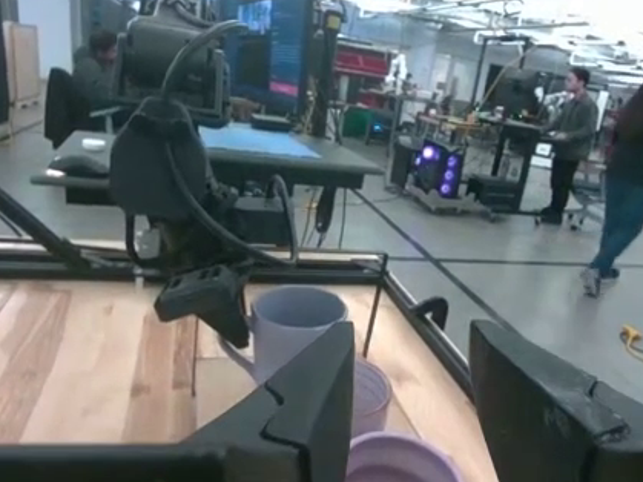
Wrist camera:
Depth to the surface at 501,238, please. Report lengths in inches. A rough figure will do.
162
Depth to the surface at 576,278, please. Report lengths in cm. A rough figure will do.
343
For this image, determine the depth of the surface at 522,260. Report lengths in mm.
3678
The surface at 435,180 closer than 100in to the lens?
No
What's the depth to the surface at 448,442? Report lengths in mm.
529
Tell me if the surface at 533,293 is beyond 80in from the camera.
Yes
